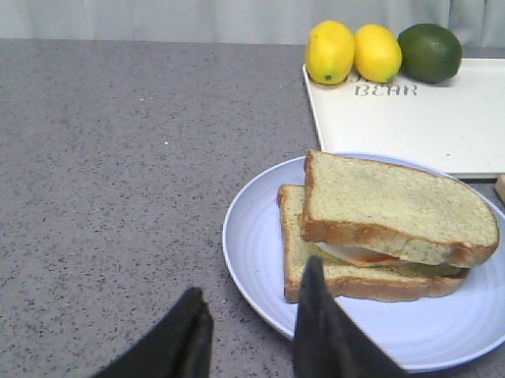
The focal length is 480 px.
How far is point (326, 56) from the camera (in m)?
0.583
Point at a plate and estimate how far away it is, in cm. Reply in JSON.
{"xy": [429, 334], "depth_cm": 33.1}
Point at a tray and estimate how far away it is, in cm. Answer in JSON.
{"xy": [481, 123], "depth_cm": 55.4}
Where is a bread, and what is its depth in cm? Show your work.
Position in the image: (408, 213)
Opposite edges: (307, 193), (499, 232)
Size in the image = sqrt((499 - 307)^2 + (232 - 193)^2) = 196 px
Real size ≈ 13.9 cm
Distance = focal length * real size / size in the image = 480 * 13.9 / 196 = 34.0 cm
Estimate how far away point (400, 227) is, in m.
0.327
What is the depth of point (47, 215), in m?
0.418
